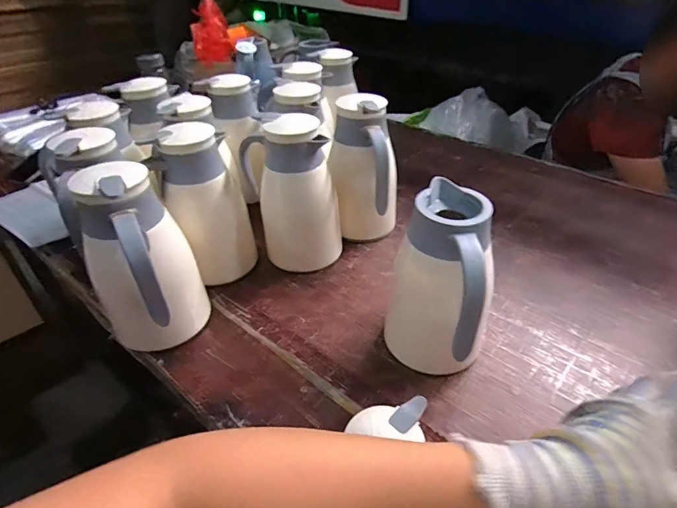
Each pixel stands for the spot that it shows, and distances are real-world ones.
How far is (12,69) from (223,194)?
7.128ft

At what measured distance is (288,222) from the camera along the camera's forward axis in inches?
27.62

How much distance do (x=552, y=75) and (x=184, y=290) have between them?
184.2cm

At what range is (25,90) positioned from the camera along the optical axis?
211.0 cm

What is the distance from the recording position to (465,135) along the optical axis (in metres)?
1.327

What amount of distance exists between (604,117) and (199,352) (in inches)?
48.41

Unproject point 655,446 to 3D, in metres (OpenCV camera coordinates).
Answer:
(0.171, 0.104, 0.225)

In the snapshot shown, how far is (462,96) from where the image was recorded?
1.422 meters

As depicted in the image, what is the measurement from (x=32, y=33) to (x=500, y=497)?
9.369ft

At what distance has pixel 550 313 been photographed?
66.7 centimetres

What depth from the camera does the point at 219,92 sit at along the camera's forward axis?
0.796 meters

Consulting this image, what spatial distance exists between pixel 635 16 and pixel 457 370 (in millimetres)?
1614

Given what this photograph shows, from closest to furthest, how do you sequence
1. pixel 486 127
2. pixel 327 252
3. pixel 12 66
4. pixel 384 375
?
pixel 384 375 < pixel 327 252 < pixel 486 127 < pixel 12 66

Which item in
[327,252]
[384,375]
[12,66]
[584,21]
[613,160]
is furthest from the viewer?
[12,66]

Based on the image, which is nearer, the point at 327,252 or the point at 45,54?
the point at 327,252

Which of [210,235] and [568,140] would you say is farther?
[568,140]

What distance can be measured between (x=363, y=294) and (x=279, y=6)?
2339 mm

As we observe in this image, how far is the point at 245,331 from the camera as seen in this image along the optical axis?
628mm

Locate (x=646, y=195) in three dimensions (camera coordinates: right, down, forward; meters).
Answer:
(0.698, -0.133, 0.949)

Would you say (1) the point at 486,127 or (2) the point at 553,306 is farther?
(1) the point at 486,127

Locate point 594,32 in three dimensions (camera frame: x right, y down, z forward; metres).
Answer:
(0.978, -0.846, 1.610)

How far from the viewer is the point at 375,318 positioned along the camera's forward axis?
2.152 feet

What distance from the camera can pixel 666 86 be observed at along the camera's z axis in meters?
1.294
